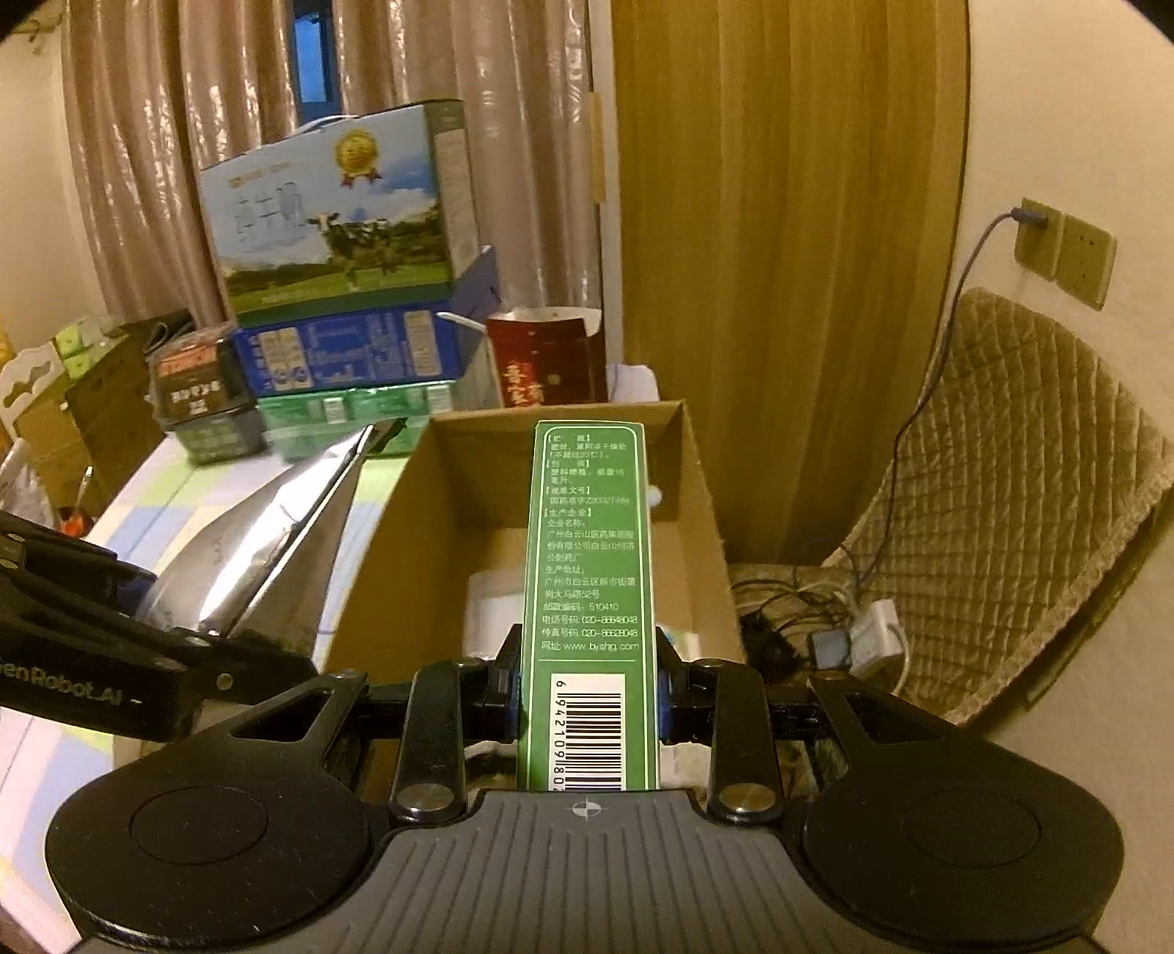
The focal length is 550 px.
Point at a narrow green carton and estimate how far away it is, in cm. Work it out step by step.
Location: (588, 558)
Edges: (524, 606), (654, 606)
Apparent size = 654 - 524 = 130 px
True size ≈ 2.7 cm
Distance from the camera = focal length · true size / apparent size = 550 · 2.7 / 130 = 11.4 cm
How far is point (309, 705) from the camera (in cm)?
7.8
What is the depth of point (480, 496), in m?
0.492
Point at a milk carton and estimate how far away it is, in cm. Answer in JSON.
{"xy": [331, 213], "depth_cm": 43.3}
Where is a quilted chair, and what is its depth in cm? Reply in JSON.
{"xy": [1004, 470], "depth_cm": 50.8}
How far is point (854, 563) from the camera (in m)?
0.852
